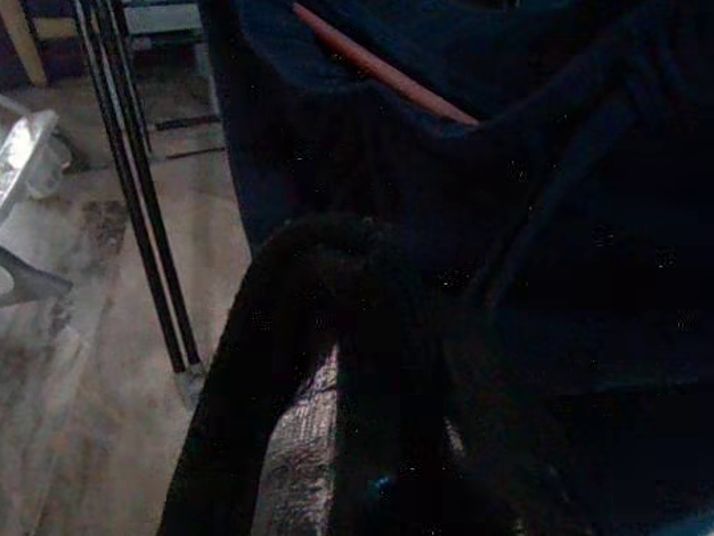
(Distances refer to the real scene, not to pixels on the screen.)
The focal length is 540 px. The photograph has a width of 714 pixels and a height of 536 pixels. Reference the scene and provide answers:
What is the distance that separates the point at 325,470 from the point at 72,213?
3.952 ft

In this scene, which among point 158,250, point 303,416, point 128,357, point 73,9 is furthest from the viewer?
point 128,357

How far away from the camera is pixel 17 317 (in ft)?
2.999

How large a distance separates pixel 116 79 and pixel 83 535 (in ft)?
1.873

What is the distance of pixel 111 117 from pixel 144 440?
0.451 meters

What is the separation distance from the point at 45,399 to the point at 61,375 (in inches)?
1.71

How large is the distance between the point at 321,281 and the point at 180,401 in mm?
830

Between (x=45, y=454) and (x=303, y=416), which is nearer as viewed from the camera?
(x=303, y=416)

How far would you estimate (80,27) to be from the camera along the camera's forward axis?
0.609 metres

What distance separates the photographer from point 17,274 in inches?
33.12

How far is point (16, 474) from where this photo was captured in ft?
2.402

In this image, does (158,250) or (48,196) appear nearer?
(158,250)

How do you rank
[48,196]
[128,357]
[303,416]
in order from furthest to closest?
[48,196] → [128,357] → [303,416]

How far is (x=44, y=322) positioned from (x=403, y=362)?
3.295 feet

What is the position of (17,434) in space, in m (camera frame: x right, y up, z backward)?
(-0.492, -0.241, -0.772)

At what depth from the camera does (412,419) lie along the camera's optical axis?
2.45 inches

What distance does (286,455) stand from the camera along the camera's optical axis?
0.190 feet

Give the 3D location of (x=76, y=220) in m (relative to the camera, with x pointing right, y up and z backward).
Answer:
(-0.564, 0.096, -1.089)

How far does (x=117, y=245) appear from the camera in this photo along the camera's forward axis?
3.452 ft

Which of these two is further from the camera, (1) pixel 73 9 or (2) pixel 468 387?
(1) pixel 73 9

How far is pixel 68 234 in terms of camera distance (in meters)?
1.059

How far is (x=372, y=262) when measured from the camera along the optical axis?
0.066 m

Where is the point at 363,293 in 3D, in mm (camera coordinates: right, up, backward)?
(1, -3, -66)
